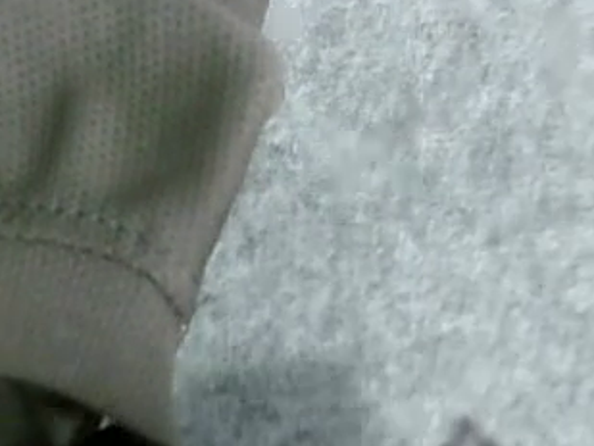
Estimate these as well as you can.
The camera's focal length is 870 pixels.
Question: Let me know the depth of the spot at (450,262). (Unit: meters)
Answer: 0.150 meters.

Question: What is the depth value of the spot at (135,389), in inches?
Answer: 4.0 inches.

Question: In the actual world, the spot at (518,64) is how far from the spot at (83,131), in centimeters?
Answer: 8.4 centimeters.

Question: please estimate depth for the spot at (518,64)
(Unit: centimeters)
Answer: 16.2 centimeters.

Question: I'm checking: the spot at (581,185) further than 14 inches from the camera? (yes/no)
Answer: No.

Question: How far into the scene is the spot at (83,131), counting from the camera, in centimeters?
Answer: 11.1 centimeters.

